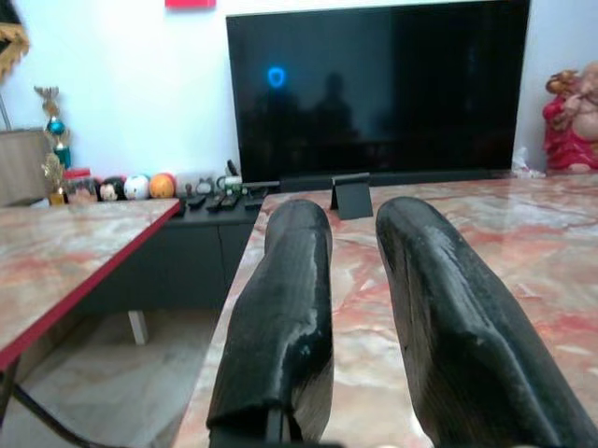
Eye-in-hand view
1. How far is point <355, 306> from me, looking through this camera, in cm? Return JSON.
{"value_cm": 42.5}
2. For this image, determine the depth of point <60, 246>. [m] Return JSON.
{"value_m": 0.671}
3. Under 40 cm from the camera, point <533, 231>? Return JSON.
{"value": false}
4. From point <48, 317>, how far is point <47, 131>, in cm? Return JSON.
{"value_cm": 139.4}
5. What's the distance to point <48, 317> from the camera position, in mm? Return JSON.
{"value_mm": 452}
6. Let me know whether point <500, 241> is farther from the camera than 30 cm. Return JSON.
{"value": true}
